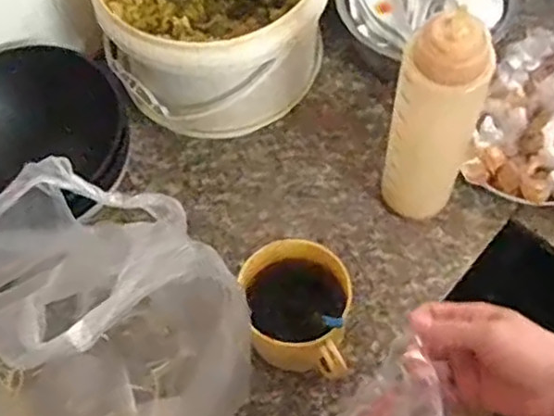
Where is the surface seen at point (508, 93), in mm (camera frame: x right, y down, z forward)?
(230, -112, 676)

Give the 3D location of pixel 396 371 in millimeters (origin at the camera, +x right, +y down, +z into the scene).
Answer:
(80, 109, 434)

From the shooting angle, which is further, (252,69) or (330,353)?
(252,69)

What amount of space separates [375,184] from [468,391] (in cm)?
30.1

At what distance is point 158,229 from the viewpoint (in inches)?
19.04

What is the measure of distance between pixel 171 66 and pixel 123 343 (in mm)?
269

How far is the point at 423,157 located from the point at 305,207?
0.528ft

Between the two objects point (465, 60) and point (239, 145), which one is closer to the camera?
point (465, 60)

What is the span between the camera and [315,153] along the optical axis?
29.46 inches

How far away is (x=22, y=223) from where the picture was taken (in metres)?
0.528

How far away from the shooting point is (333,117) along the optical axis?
76.5 centimetres

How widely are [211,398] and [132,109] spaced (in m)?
0.378

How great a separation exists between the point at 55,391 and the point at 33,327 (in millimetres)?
252

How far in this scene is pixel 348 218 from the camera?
710 millimetres

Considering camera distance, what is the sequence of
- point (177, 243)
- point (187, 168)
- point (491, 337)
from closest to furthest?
1. point (491, 337)
2. point (177, 243)
3. point (187, 168)

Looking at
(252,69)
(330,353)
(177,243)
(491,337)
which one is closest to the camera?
(491,337)

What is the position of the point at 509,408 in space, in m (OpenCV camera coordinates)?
(0.159, 0.137, 0.442)

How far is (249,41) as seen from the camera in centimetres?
64.0

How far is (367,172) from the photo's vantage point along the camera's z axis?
72.9cm

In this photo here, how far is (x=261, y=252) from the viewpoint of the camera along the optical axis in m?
0.581

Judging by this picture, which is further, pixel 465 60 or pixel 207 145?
pixel 207 145

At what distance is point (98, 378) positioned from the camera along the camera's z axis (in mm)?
625

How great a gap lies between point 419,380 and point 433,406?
0.019 metres
